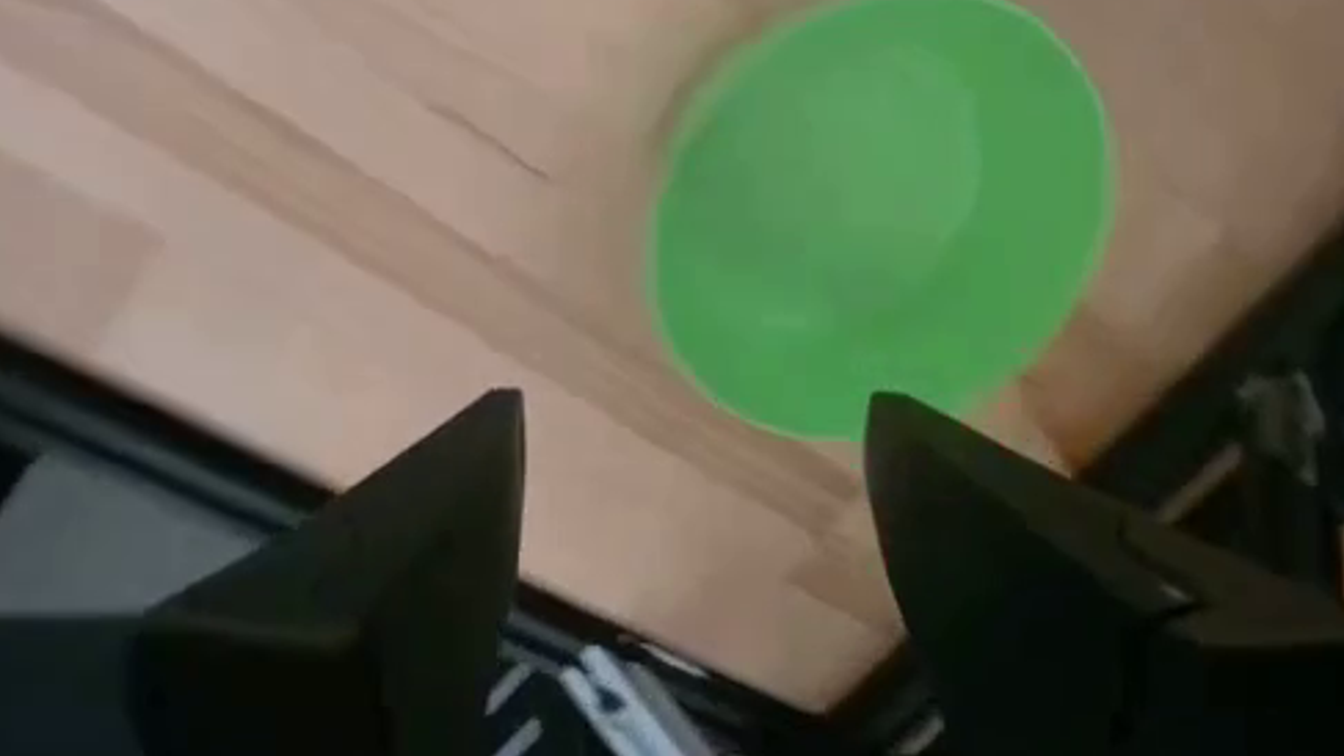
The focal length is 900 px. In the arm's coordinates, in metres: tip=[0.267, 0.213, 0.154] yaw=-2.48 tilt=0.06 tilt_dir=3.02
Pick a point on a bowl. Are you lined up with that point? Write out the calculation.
Bowl: pixel (884, 208)
Spot straight below the gripper: (644, 134)
Offset right in the image ≈ 0.070 m
Offset up in the image ≈ -0.023 m
Image right, in the arm's axes = (cos(yaw), sin(yaw)) = (cos(-2.48), sin(-2.48)) = (-0.789, -0.614)
Image up, in the arm's axes = (-sin(yaw), cos(yaw)) = (0.614, -0.789)
Move = offset right · image right + offset up · image up = 0.070 · (-0.789, -0.614) + (-0.023) · (0.614, -0.789) = (-0.069, -0.025) m
New position = tip + move = (0.267, 0.213) + (-0.069, -0.025) = (0.198, 0.188) m
Length of the move = √((-0.069)² + (-0.025)²) = 0.073 m
Lined up (within 0.02 m)? 0.073 ≥ 0.02, so no
